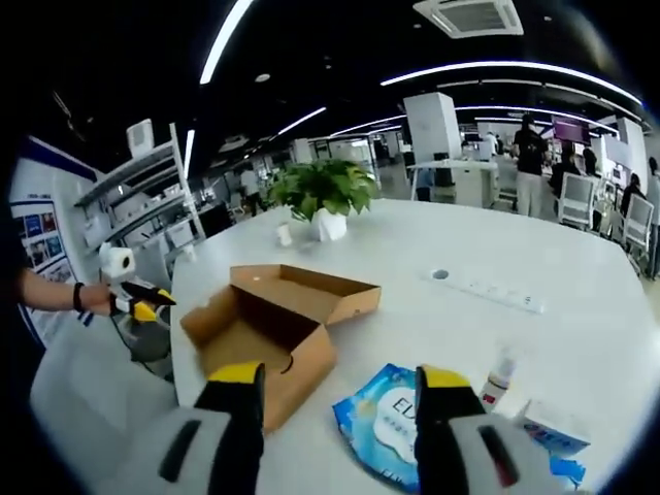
Looking through the camera, the small spray bottle seen at (498, 376) is about 143 mm away.
Looking through the camera, the spot at (380, 274) is about 521 mm away.
The actual distance between the spot at (499, 168) and the power strip seen at (490, 291) is close to 2783 mm.
The spot at (252, 228) is farther from the camera than the spot at (201, 404) by 1248 mm.
The spot at (369, 333) sits 363 mm from the camera.
The spot at (499, 168) has a depth from the camera of 2059 mm.
Seen from the camera, the power strip seen at (490, 291) lies at a depth of 369 mm.
